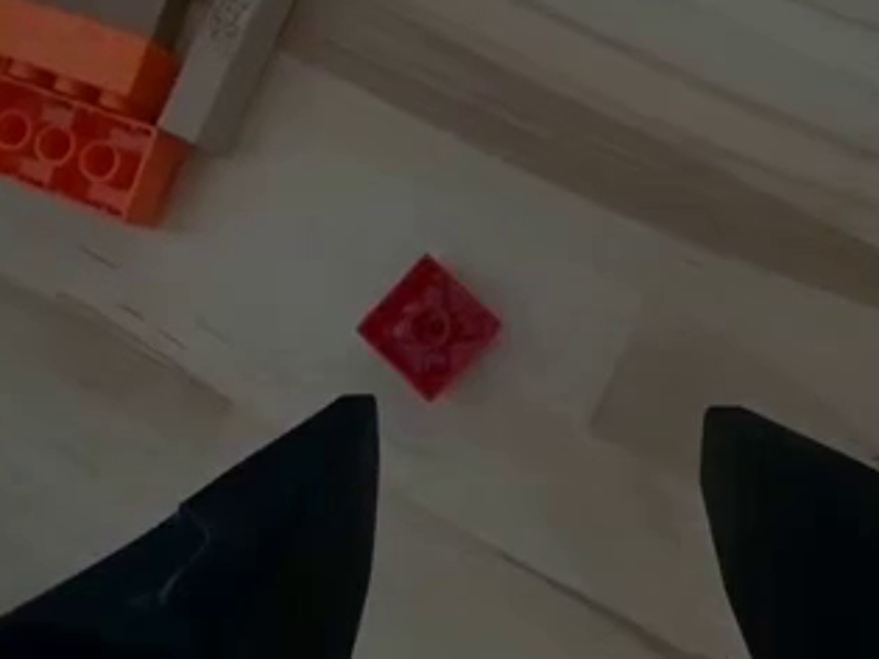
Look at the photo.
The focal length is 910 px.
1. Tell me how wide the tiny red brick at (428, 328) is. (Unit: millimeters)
Around 33 mm
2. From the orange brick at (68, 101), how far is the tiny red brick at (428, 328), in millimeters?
Around 135 mm
